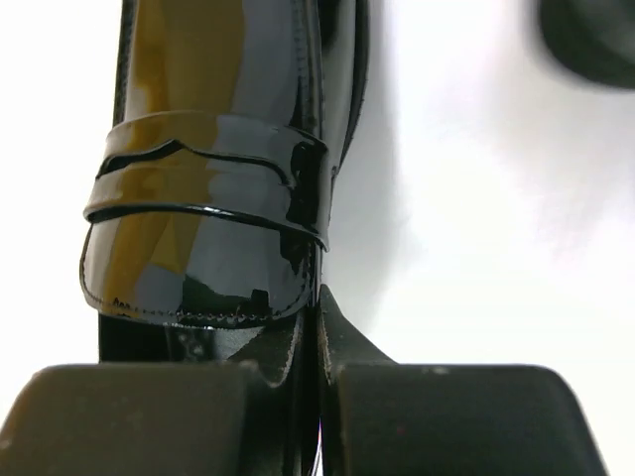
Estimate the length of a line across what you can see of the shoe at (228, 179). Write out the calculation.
True size: about 6.7 cm
Opposite edges: (104, 156), (331, 198)
Apparent size = sqrt((331 - 104)^2 + (198 - 156)^2) = 231 px
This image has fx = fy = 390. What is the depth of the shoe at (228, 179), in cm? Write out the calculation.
Depth = focal length * true size / apparent size = 390 * 6.7 / 231 = 11.3 cm
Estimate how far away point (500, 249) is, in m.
0.178
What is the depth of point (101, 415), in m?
0.031
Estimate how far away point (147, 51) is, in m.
0.114
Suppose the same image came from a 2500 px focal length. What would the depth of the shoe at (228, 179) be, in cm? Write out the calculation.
Depth = focal length * true size / apparent size = 2500 * 6.7 / 231 = 72.5 cm
